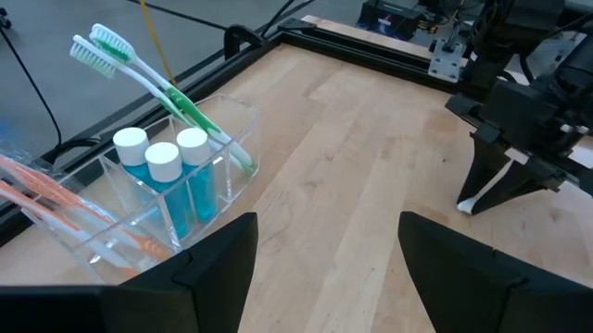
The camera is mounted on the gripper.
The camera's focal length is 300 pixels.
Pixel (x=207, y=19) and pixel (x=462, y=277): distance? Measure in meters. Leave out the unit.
3.064
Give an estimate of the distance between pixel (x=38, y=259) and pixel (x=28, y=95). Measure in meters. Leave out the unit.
2.052
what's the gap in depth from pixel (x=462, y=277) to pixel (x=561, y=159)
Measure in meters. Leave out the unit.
0.185
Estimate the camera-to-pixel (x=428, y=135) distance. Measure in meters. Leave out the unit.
0.416
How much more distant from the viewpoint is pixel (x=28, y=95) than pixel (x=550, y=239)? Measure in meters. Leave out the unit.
1.398
